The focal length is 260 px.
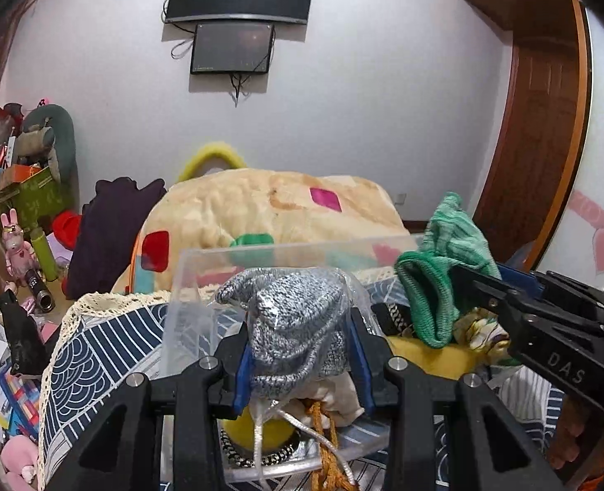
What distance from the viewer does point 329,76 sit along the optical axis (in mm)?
1180

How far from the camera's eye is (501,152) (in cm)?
155.3

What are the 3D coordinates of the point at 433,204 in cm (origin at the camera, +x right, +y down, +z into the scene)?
(108.0, -33.9, 188.0)

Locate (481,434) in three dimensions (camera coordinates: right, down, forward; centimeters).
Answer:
(4.8, 5.0, 4.0)

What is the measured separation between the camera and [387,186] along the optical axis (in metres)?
1.676

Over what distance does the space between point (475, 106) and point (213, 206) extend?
80.92 inches

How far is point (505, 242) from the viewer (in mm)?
1598

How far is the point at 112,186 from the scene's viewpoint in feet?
1.881

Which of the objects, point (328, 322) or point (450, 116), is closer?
point (328, 322)

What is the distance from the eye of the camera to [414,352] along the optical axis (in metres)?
0.127

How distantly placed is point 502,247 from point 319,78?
1877mm

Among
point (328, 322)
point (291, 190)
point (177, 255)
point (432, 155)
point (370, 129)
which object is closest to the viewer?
point (328, 322)

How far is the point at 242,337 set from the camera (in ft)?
0.308

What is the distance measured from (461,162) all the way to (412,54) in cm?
96.7

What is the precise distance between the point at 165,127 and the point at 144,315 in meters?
1.286

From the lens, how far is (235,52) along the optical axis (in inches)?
37.09

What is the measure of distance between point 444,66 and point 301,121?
3.682 ft

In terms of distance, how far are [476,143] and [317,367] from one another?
2288 mm

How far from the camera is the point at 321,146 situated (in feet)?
4.640

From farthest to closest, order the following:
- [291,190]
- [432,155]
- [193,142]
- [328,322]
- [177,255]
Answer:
[432,155]
[193,142]
[291,190]
[177,255]
[328,322]

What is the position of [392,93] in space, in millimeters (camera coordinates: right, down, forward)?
(550, -941, 1295)

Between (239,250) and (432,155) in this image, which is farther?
(432,155)

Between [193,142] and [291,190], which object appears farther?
[193,142]
